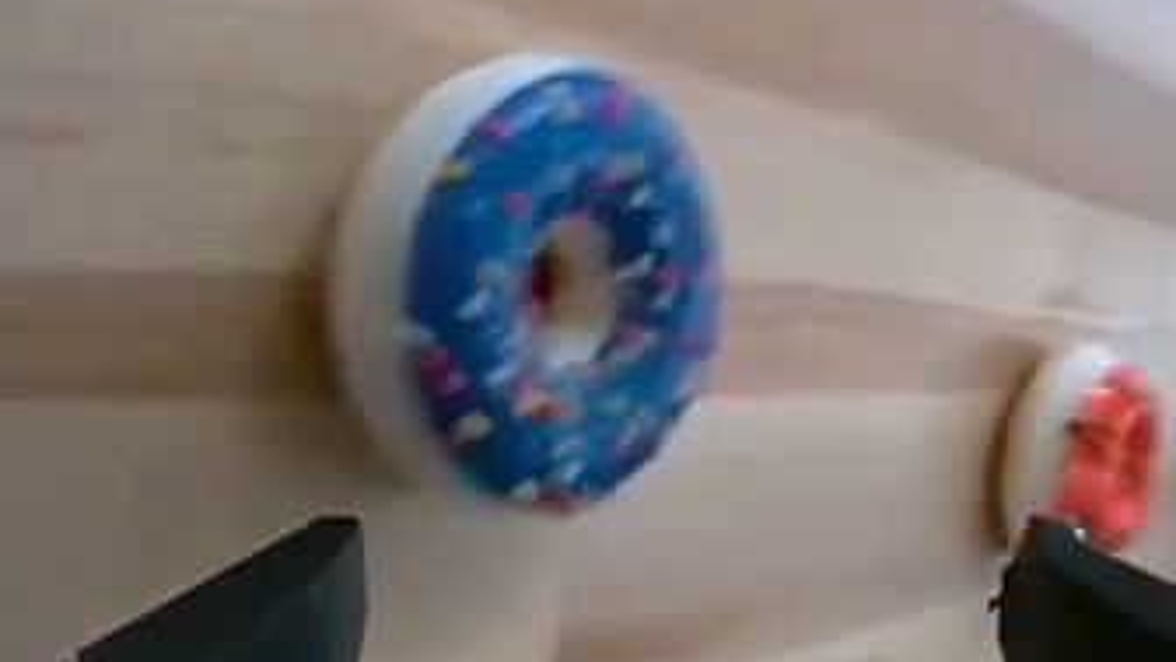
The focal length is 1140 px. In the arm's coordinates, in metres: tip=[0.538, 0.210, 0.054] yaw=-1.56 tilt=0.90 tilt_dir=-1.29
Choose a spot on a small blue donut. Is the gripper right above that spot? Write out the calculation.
Small blue donut: pixel (530, 281)
Going straight down, the gripper lands at: (450, 525)
Gap right in the image ≈ -0.005 m (as if seen from straight overhead; perspective puts the point's pixel right of the landing spot)
Gap up in the image ≈ 0.029 m
Image right, in the arm's axes = (cos(yaw), sin(yaw)) = (cos(-1.56), sin(-1.56)) = (0.011, -1.000)
Image up, in the arm's axes = (-sin(yaw), cos(yaw)) = (1.000, 0.011)
Move = gap right × image right + gap up × image up = -0.005 × (0.011, -1.000) + 0.029 × (1.000, 0.011) = (0.029, 0.005) m
Target = tip + move = (0.538, 0.210) + (0.029, 0.005) = (0.567, 0.215) m
Length of the move = √(0.029² + 0.005²) = 0.029 m
Lined up (within 0.02 m)? 0.029 ≥ 0.02, so no
